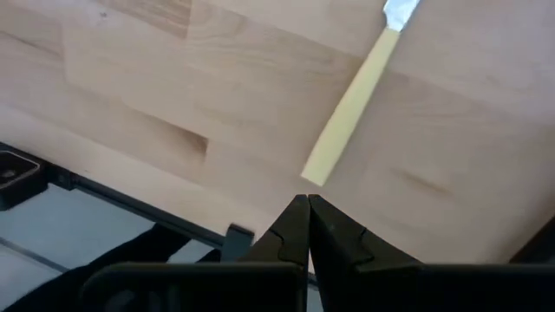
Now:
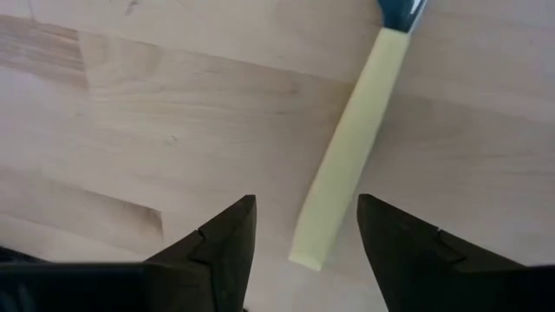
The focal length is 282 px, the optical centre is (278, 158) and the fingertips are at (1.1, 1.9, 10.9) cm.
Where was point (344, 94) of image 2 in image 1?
[357, 65]
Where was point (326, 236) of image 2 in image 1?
[329, 162]
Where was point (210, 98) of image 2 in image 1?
[272, 57]
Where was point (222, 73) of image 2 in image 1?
[285, 41]
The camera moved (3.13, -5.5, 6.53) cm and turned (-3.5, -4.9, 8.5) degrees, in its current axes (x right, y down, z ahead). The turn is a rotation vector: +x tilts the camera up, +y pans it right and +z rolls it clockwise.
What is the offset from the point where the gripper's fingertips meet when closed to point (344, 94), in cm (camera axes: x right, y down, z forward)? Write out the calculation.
In image 1: (357, 65)
Lens distortion: small
Without the rotation = (357, 65) rotated by (3.5, 4.9, -8.5) degrees = (369, 30)
Shift in y = 30 - 94 = -64 px
Pixels from centre = 30 - 158 = -128 px
Depth = (focal length * move down - pixels from centre * move ahead) / shift = (282 * (-5.5) - (-128) * 6.53) / (-64) = (-1551 - (-835.84)) / (-64) = -715.16 / (-64) = 11.2 cm
Right of the camera = (x - centre x) * depth / focal length = (344 - 278) * 11.2 / 282 = 2.6 cm
Down from the camera = (y - centre y) * depth / focal length = (94 - 158) * 11.2 / 282 = -2.5 cm
Offset = (right, down, depth) - fingertips = (2.6, -2.5, 11.2) - (1.1, 1.9, 10.9) = (1.5, -4.4, 0.3) cm
Between the fingers? no
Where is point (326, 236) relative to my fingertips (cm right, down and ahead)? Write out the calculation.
In image 1: (329, 162)
Lens distortion: small
Without the rotation = (329, 162) rotated by (3.5, 4.9, -8.5) degrees = (353, 135)
Shift in y = 135 - 236 = -101 px
Pixels from centre = 135 - 158 = -23 px
Depth = (focal length * move down - pixels from centre * move ahead) / shift = (282 * (-5.5) - (-23) * 6.53) / (-101) = (-1551 - (-150.19)) / (-101) = -1400.81 / (-101) = 13.9 cm
Right of the camera = (x - centre x) * depth / focal length = (326 - 278) * 13.9 / 282 = 2.4 cm
Down from the camera = (y - centre y) * depth / focal length = (236 - 158) * 13.9 / 282 = 3.8 cm
Offset = (right, down, depth) - fingertips = (2.4, 3.8, 13.9) - (1.1, 1.9, 10.9) = (1.3, 1.9, 3.0) cm
Between the fingers? no
